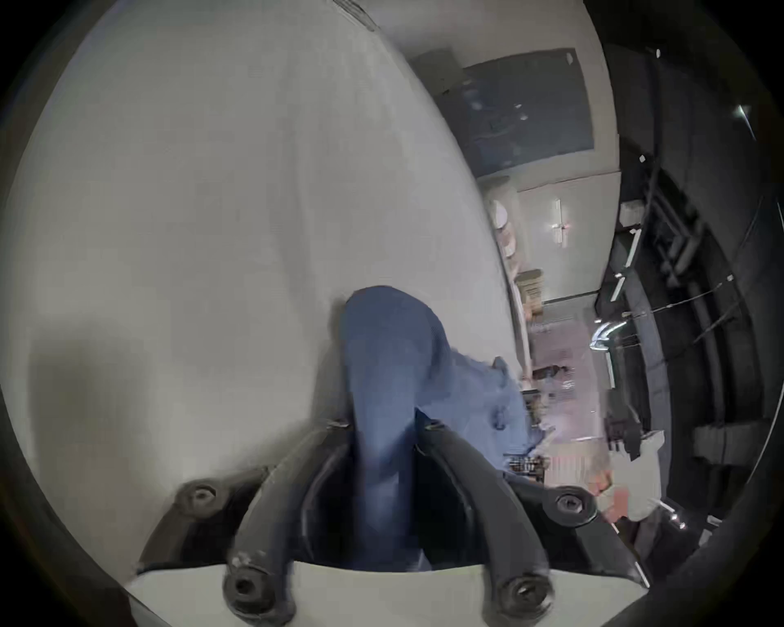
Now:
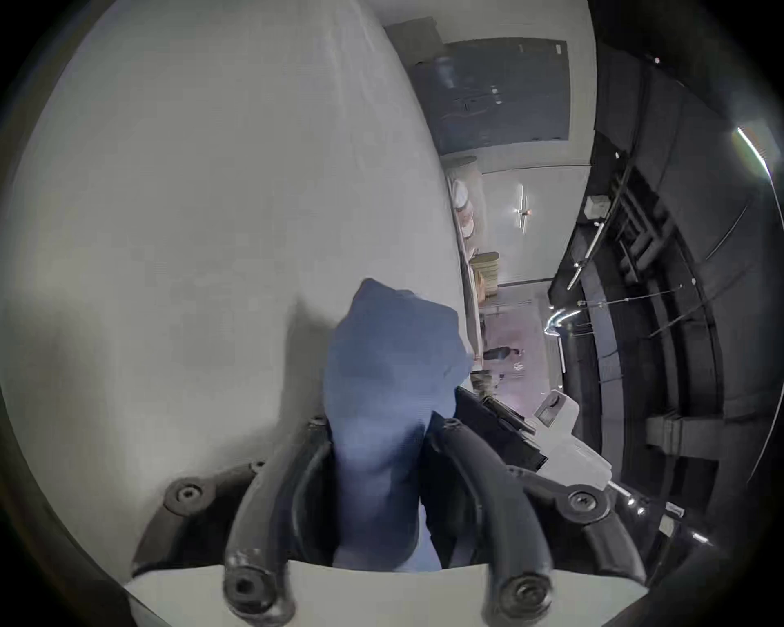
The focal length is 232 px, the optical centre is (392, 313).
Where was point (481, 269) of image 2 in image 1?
[526, 287]
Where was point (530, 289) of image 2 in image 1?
[575, 304]
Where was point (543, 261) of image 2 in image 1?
[585, 274]
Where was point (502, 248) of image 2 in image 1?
[544, 265]
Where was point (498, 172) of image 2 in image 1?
[533, 188]
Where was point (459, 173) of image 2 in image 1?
[496, 194]
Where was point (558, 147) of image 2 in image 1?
[586, 157]
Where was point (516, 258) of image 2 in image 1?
[559, 273]
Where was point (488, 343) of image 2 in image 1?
[537, 361]
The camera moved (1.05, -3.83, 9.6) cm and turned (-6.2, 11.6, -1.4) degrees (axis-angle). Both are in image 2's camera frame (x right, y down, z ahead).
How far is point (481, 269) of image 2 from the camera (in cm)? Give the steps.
Same point in image 1: (526, 287)
Lens distortion: too large to triangulate
Depth by eye ≈ 478.4 cm
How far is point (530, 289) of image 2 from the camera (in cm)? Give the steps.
Same point in image 1: (575, 304)
Lens distortion: too large to triangulate
Depth by eye ≈ 583.2 cm
